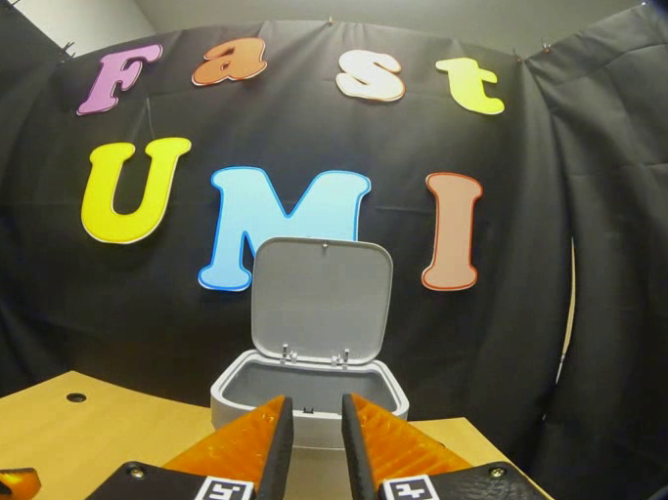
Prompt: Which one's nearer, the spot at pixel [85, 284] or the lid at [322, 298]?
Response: the lid at [322, 298]

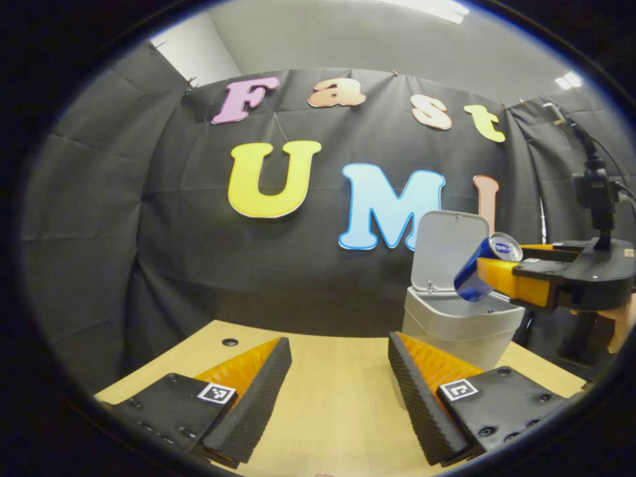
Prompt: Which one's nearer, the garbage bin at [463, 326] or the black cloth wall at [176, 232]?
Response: the garbage bin

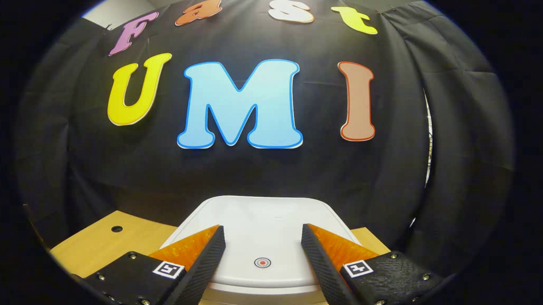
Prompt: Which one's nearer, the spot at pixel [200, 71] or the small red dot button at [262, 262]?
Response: the small red dot button at [262, 262]

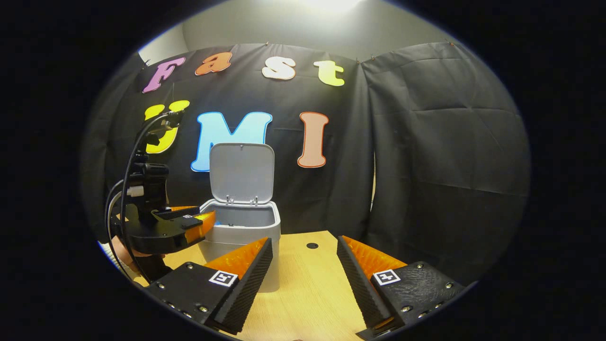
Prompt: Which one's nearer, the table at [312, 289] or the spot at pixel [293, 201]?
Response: the table at [312, 289]

